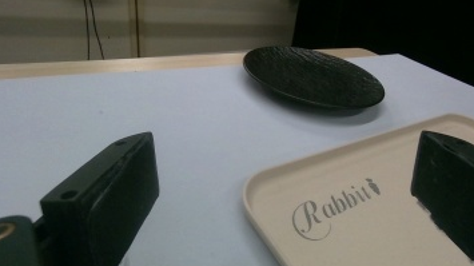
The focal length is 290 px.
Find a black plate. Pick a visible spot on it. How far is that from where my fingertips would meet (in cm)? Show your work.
Where the fingertips would meet: at (281, 145), depth ≈ 11.4 cm
Black plate: at (314, 76), depth ≈ 45.0 cm
Forward = object depth − fingertip depth = 45.0 − 11.4 = 33.6 cm
Right of the fingertips ≈ 8.0 cm
Down from the fingertips ≈ -8.3 cm
Distance = √(forward² + right² + down²) = √(33.6² + 8.0² + (-8.3)²) = 35.5 cm
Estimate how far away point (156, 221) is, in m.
0.198
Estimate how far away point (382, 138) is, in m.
0.325
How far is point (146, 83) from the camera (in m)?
0.358
